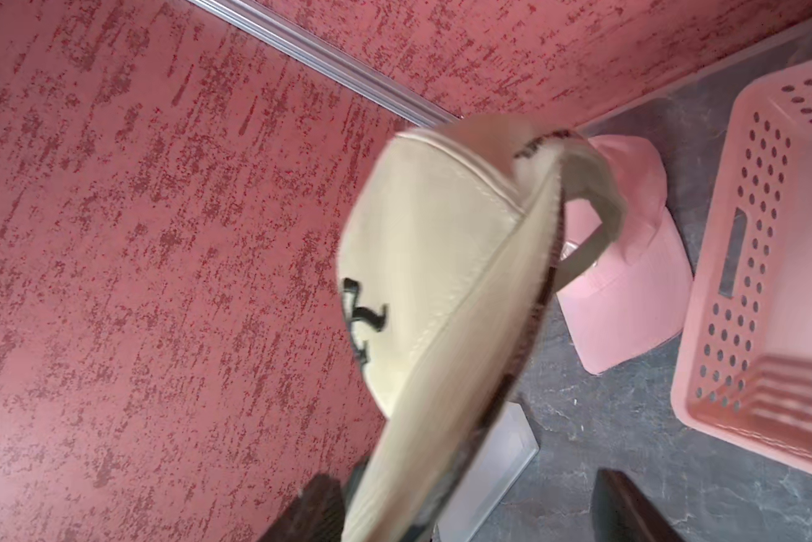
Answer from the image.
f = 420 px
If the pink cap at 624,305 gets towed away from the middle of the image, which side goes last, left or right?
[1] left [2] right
1
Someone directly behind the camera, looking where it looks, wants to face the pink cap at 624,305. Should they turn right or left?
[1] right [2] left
1
